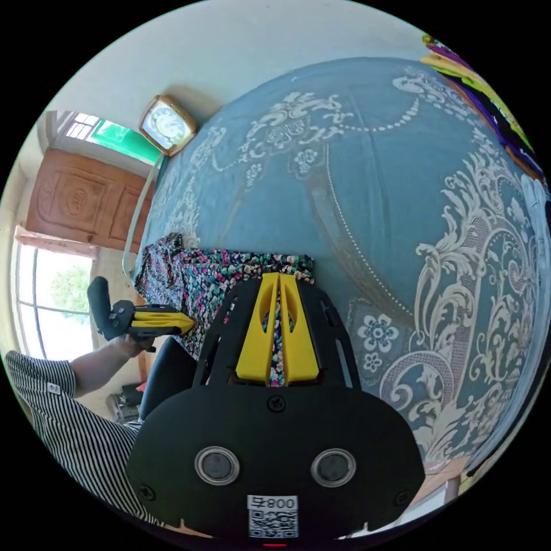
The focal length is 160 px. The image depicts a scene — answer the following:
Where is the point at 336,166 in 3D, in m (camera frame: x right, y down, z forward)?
(0.085, -0.167, 0.188)

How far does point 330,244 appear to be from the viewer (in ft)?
0.59

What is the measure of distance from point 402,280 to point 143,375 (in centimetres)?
390.6

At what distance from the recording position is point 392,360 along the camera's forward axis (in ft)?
0.41

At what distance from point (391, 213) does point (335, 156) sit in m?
0.12

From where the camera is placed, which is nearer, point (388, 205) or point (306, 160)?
point (388, 205)

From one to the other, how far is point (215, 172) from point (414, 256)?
48.6 centimetres

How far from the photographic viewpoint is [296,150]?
0.23m

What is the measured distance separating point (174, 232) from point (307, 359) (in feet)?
1.79

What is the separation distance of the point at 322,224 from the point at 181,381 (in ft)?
1.69

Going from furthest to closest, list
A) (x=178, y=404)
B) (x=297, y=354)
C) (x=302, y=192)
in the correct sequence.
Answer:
1. (x=302, y=192)
2. (x=297, y=354)
3. (x=178, y=404)

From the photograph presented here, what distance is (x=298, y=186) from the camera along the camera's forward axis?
0.715 feet

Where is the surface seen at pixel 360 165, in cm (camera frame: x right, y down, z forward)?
(11.4, -15.9, 16.7)

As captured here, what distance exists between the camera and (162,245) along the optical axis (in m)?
0.43

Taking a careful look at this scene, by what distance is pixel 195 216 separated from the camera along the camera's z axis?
1.301 ft

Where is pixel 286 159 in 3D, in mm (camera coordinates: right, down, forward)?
(18, -217, 239)

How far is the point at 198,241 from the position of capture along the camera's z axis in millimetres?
365

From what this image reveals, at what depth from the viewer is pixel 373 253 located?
0.15 metres

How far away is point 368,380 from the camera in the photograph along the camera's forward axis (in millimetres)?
134

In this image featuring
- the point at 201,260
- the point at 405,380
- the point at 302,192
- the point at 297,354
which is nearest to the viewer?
the point at 297,354

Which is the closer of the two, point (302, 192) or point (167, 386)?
point (302, 192)

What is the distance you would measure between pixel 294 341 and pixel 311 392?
2.7cm

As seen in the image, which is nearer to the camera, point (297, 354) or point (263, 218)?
point (297, 354)
